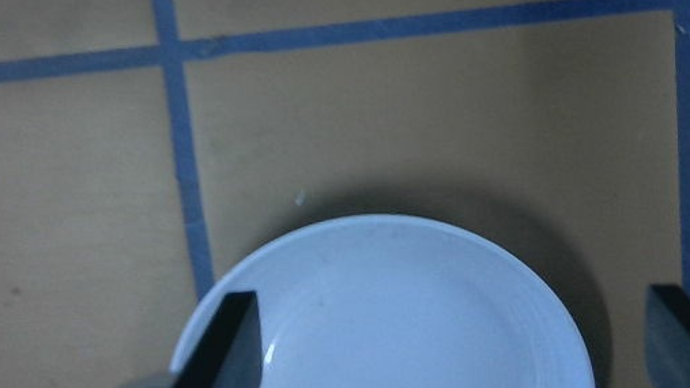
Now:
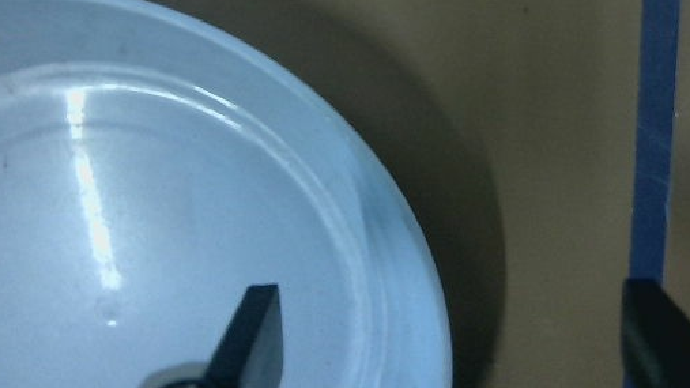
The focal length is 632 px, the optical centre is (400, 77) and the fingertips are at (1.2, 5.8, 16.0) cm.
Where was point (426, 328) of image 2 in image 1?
[576, 372]
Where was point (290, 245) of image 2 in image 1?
[490, 336]
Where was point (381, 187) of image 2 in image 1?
[549, 302]
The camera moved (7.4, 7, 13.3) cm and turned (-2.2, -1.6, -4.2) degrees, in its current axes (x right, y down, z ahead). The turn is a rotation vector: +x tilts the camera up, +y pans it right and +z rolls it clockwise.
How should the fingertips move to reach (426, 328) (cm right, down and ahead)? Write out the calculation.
Match in image 1: (576, 372)
Lens distortion: small
With the camera's turn undone = (576, 372) rotated by (2.2, 1.6, 4.2) degrees = (571, 358)
Disparity in x = 571 - 426 = 145 px
Pixels from centre = 571 - 400 = 171 px
Depth = (focal length · move right - pixels from centre · move ahead) / disparity = (632 · 7.4 - 171 · 13.3) / 145 = (4676.8 - 2274.3) / 145 = 2402.5 / 145 = 16.6 cm
Right of the camera = (x - centre x) · depth / focal length = (426 - 400) · 16.6 / 632 = 0.7 cm
Down from the camera = (y - centre y) · depth / focal length = (328 - 77) · 16.6 / 632 = 6.6 cm
From the fingertips = (right, down, depth) - fingertips = (0.7, 6.6, 16.6) - (1.2, 5.8, 16.0) = (-0.5, 0.8, 0.6) cm
Between the fingers? yes
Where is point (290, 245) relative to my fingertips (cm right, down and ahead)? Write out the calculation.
Match in image 1: (490, 336)
Lens distortion: small
With the camera's turn undone = (490, 336) rotated by (2.2, 1.6, 4.2) degrees = (488, 315)
Disparity in x = 488 - 290 = 198 px
Pixels from centre = 488 - 400 = 88 px
Depth = (focal length · move right - pixels from centre · move ahead) / disparity = (632 · 7.4 - 88 · 13.3) / 198 = (4676.8 - 1170.4) / 198 = 3506.4 / 198 = 17.7 cm
Right of the camera = (x - centre x) · depth / focal length = (290 - 400) · 17.7 / 632 = -3.1 cm
Down from the camera = (y - centre y) · depth / focal length = (245 - 77) · 17.7 / 632 = 4.7 cm
From the fingertips = (right, down, depth) - fingertips = (-3.1, 4.7, 17.7) - (1.2, 5.8, 16.0) = (-4.3, -1.1, 1.7) cm
Between the fingers? no
